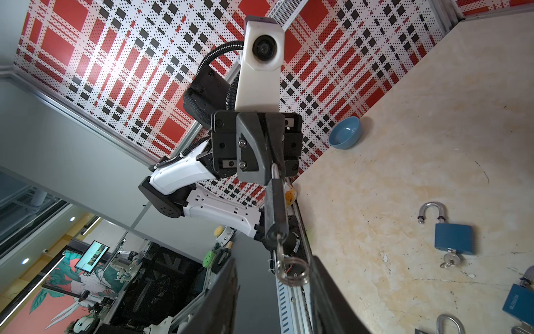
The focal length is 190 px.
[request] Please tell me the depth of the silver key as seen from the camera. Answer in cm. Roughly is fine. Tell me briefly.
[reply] The depth is 29 cm.
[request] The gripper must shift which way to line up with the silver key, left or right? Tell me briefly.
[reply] Confirmed: right.
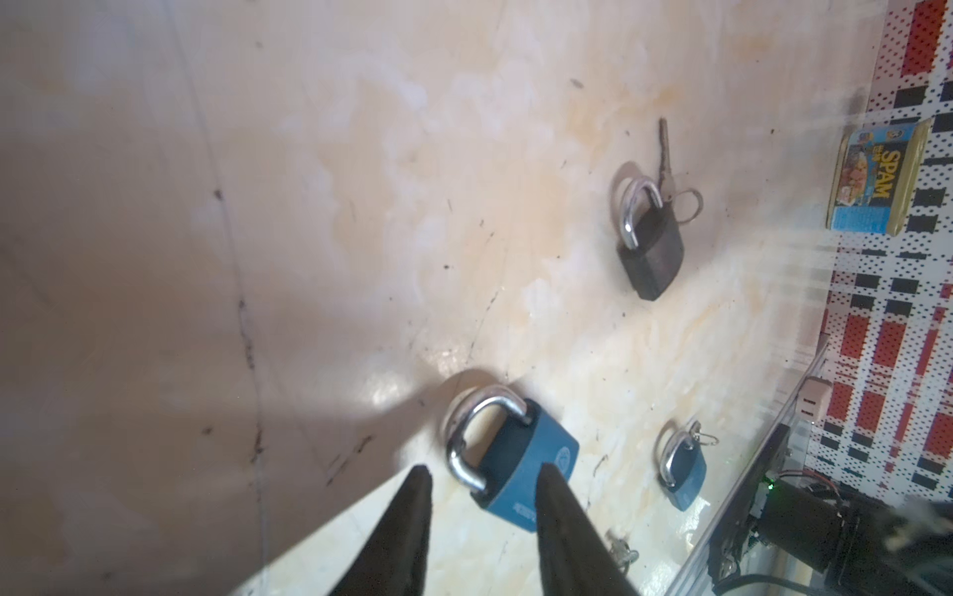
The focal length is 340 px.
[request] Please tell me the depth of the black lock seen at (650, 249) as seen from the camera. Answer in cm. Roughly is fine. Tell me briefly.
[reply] The depth is 14 cm.
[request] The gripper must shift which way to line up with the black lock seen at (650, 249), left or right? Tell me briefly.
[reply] Confirmed: right.
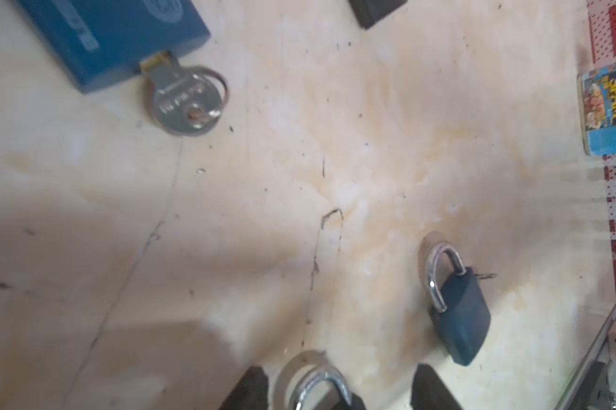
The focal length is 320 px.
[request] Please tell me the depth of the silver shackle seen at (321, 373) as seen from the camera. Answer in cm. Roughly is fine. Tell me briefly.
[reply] The depth is 12 cm.
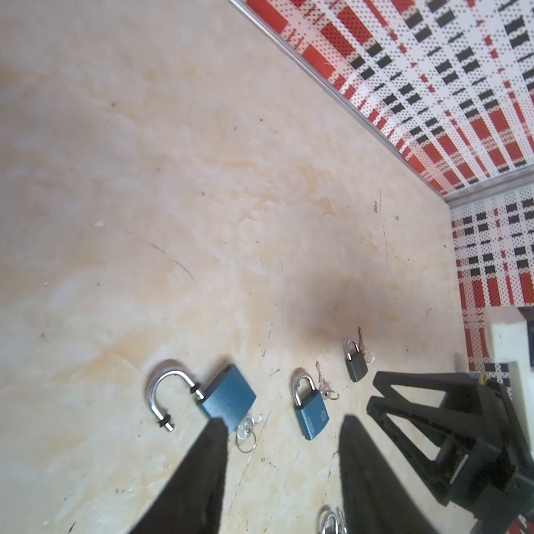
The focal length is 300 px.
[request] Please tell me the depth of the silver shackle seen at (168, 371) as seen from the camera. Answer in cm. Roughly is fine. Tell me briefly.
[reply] The depth is 25 cm.
